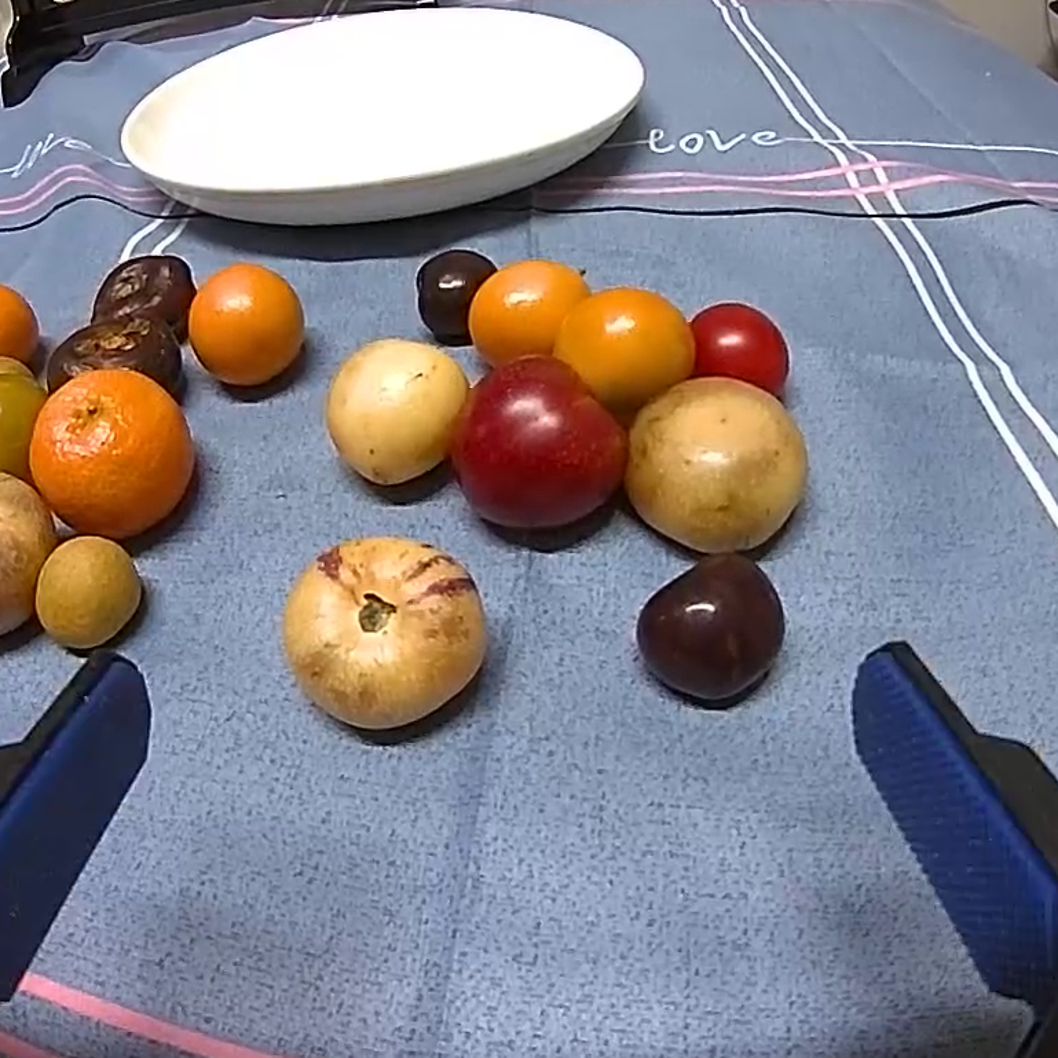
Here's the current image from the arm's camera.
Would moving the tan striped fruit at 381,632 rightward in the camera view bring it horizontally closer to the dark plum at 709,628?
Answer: Yes
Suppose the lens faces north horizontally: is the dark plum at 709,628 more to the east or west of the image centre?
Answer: East
